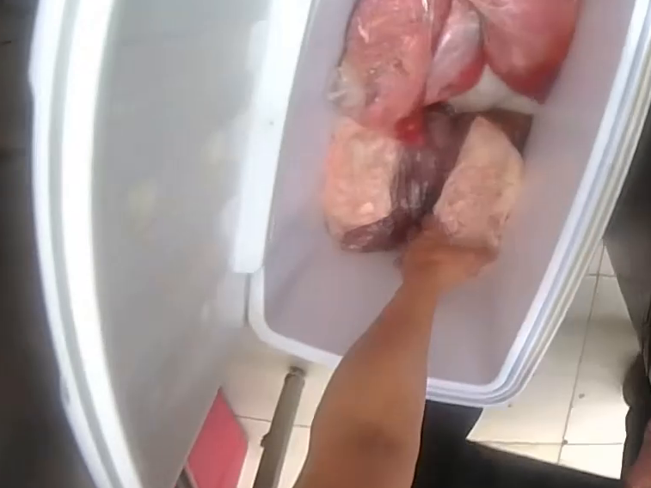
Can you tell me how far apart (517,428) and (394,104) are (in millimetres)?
656

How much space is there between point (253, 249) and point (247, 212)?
0.034 meters

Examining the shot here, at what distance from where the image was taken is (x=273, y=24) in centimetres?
36.9

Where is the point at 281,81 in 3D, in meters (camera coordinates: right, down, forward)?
(-0.039, -0.121, 0.392)

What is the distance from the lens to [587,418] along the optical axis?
859 millimetres

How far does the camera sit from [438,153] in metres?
0.681

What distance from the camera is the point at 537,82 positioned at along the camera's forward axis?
21.32 inches

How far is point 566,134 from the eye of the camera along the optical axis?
56.4 centimetres

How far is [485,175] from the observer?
0.610m

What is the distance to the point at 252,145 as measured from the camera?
1.361ft

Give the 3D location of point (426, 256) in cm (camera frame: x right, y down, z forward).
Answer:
(10.9, 1.4, 56.2)

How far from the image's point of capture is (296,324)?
1.959ft

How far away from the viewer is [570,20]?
18.95 inches

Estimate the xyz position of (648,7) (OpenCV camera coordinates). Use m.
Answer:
(0.233, -0.185, 0.316)
